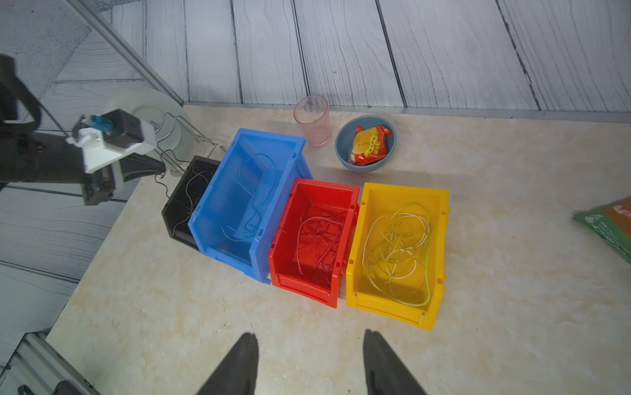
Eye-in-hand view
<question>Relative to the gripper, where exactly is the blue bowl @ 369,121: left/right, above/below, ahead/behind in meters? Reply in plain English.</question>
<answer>For the jaws to reach the blue bowl, they need to travel 0.115 m to the right, 0.038 m up and 0.417 m forward.</answer>
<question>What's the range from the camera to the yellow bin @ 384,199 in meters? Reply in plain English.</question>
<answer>The range from the camera to the yellow bin @ 384,199 is 0.362 m.</answer>
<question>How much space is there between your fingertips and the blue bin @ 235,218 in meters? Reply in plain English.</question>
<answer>Right now, the blue bin @ 235,218 is 0.411 m from the gripper tips.</answer>
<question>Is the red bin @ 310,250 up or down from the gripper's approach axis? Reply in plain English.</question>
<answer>For pointing at the red bin @ 310,250, the required vertical shift in the end effector's frame is down.</answer>
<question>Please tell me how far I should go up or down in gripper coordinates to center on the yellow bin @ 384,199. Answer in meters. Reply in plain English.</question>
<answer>The up/down move of the end effector in its own frame that lines it up with the yellow bin @ 384,199 is 0.059 m down.</answer>
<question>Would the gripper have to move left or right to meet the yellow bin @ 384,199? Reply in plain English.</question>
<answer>Relative to the end effector, the yellow bin @ 384,199 falls on the right.</answer>
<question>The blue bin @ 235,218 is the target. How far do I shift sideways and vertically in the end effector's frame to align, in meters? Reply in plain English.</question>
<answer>The sideways and vertical offset from the gripper's axis to the blue bin @ 235,218 is 0.165 m to the left and 0.138 m down.</answer>
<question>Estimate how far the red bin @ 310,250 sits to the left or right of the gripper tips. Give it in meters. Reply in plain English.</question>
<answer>Measured left/right from the fingertips, the red bin @ 310,250 sits 0.005 m to the left.</answer>
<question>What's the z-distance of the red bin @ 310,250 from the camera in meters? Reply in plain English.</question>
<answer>Seen from the camera, the red bin @ 310,250 lies at a depth of 0.420 m.</answer>
